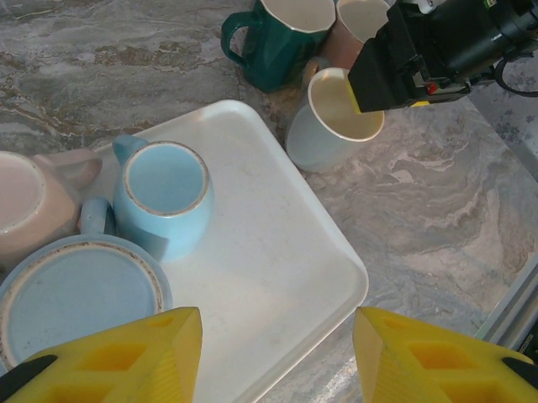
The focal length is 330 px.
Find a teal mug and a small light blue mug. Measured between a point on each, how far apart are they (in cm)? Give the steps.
Teal mug: at (282, 38), depth ~ 32.0 cm
Small light blue mug: at (164, 193), depth ~ 22.4 cm
Gap in the image plane ~ 17.5 cm
Depth gap = 32.0 - 22.4 = 9.6 cm
Total distance = sqrt(gap in the image plane**2 + depth gap**2) = sqrt(17.5**2 + 9.6**2) = 20.0 cm
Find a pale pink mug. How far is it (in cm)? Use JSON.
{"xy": [25, 206], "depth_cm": 19.4}
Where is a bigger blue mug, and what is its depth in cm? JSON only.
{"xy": [76, 297], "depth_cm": 20.3}
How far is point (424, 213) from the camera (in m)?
0.43
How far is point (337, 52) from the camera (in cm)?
35.4
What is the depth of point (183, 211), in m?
0.22
